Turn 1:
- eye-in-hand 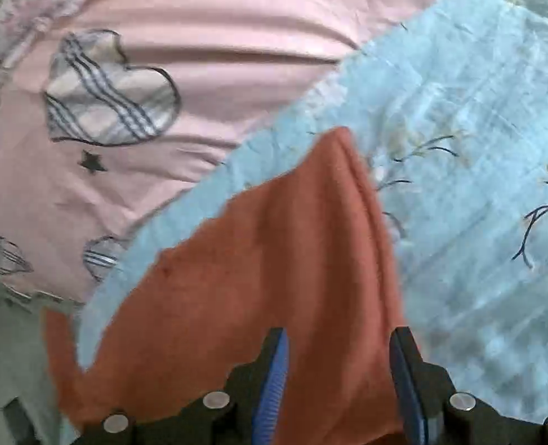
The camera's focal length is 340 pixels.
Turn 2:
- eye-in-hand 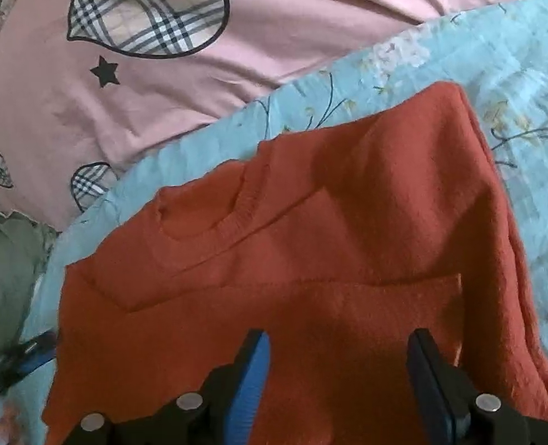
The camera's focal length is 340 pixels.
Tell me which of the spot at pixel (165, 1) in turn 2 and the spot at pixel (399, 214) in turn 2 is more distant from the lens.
The spot at pixel (165, 1) in turn 2.
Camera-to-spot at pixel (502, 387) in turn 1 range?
~4.5 in.
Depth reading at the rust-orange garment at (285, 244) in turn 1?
~10.3 in.
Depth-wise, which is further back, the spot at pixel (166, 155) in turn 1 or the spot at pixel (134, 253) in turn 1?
The spot at pixel (134, 253) in turn 1.
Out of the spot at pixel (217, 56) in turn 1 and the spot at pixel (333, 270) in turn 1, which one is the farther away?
The spot at pixel (217, 56) in turn 1.
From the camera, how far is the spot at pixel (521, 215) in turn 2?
~5.4 in.
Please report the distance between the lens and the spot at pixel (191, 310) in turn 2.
~9.1 in.
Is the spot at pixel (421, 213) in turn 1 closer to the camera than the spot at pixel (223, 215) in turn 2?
Yep.
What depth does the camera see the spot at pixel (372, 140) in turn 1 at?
~10.4 in.
